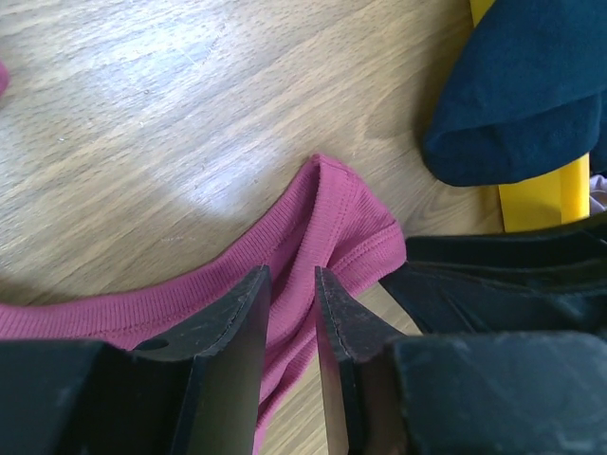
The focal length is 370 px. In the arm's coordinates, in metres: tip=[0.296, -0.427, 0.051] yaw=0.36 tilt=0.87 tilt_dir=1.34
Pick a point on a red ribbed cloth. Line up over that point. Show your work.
Red ribbed cloth: at (327, 222)
Spot straight below the gripper: (259, 257)
Offset right in the image ≈ 0.028 m
Offset up in the image ≈ 0.016 m
Image right, in the arm's axes = (cos(yaw), sin(yaw)) = (cos(0.36), sin(0.36)) = (0.936, 0.352)
Image up, in the arm's axes = (-sin(yaw), cos(yaw)) = (-0.352, 0.936)
Move = offset right × image right + offset up × image up = 0.028 × (0.936, 0.352) + 0.016 × (-0.352, 0.936) = (0.021, 0.025) m
Target = tip + move = (0.296, -0.427) + (0.021, 0.025) = (0.317, -0.402) m
Length of the move = √(0.021² + 0.025²) = 0.033 m
Lined up to begin with (within 0.02 m)? 0.033 ≥ 0.02, so no
